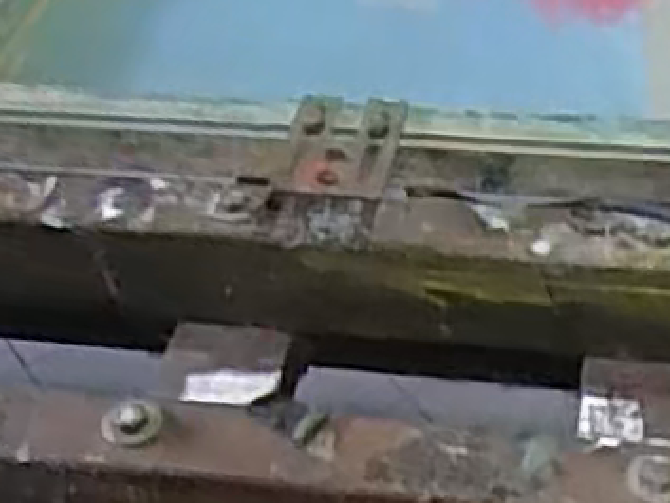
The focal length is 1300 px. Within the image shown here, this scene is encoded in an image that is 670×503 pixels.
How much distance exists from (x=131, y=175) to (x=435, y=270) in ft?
0.513

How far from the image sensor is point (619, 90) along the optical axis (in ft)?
2.192

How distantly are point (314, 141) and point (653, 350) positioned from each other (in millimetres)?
184

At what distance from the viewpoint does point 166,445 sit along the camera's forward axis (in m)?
0.508

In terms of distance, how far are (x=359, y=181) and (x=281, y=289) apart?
74 millimetres

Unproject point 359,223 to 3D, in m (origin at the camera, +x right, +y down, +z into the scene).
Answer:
(0.012, -0.013, 0.598)

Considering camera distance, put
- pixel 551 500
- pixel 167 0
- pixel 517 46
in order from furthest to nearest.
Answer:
pixel 167 0
pixel 517 46
pixel 551 500

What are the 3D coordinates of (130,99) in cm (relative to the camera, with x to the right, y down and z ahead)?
(-10.1, -7.5, 64.9)

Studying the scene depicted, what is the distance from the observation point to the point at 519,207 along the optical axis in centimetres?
59.7

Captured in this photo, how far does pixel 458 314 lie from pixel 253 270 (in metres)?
0.098

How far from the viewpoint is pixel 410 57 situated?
68.2cm

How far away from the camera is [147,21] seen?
2.525ft

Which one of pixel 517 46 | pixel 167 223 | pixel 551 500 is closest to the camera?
pixel 551 500

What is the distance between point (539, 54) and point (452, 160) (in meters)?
0.122

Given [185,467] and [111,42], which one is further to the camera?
[111,42]

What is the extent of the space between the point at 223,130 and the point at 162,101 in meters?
0.044

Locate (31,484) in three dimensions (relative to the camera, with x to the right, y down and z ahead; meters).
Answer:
(-0.121, 0.093, 0.523)

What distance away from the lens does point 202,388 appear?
0.608 metres

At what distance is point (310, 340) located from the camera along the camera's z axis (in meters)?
0.638

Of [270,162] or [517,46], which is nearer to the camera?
[270,162]

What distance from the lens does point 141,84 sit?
670mm

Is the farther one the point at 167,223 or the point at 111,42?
the point at 111,42

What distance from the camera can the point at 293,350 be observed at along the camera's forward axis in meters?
0.633
